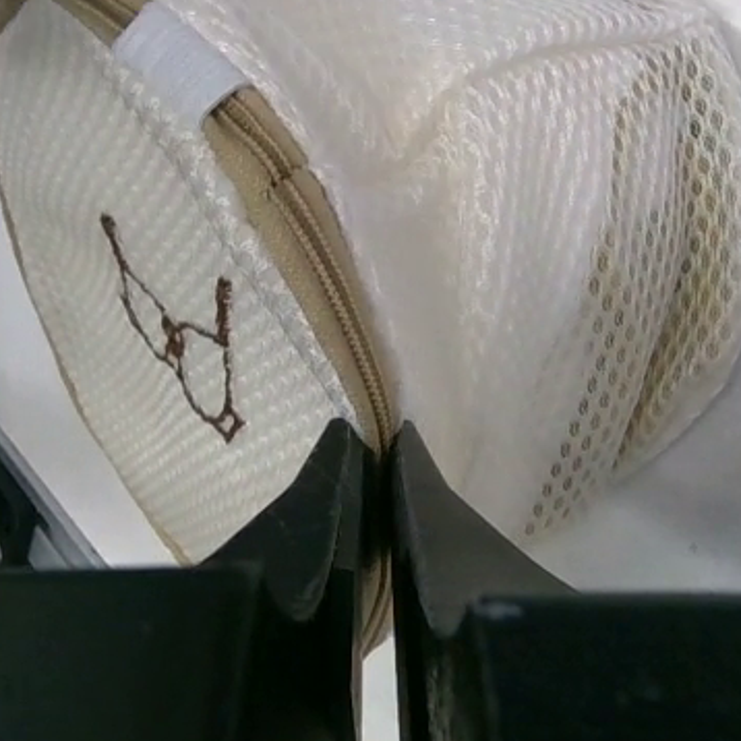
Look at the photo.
What's the horizontal offset of the tan zip from the tool tip in this view (centimetres)? Answer in a sentence.
The arm's lateral step to align the jaws with the tan zip is 1.3 cm left.
gap between jaw tips and the bag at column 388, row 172 (centimetres)? Answer in a sentence.
The bag sits 4.4 cm from the gripper's fingertips.
Along the approach direction, how far must the gripper still advance to reach the tan zip (centimetres)? Answer in a sentence.
The approach-axis offset between the TCP and the tan zip is 1.0 cm.
